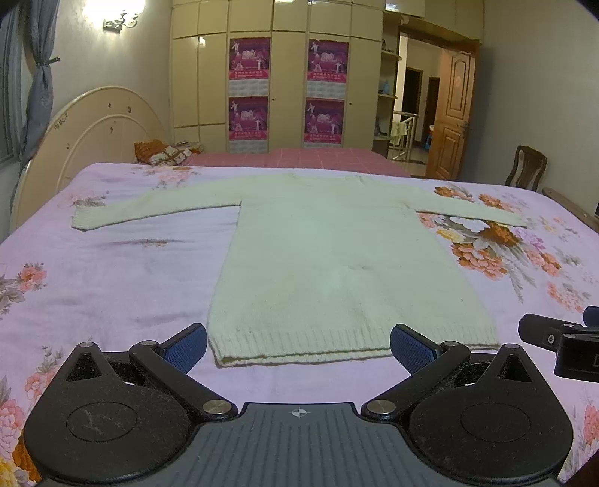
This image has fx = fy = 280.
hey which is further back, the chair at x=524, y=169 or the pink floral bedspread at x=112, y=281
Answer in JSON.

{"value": "chair"}

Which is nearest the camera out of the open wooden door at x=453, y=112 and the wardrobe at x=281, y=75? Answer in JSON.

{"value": "wardrobe"}

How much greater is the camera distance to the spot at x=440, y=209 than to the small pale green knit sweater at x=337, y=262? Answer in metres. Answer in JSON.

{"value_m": 0.20}

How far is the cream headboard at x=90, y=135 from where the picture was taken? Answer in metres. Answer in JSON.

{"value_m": 1.05}

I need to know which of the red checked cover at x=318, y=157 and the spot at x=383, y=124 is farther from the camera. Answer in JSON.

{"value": "spot at x=383, y=124"}

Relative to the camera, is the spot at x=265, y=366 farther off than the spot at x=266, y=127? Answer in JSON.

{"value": false}

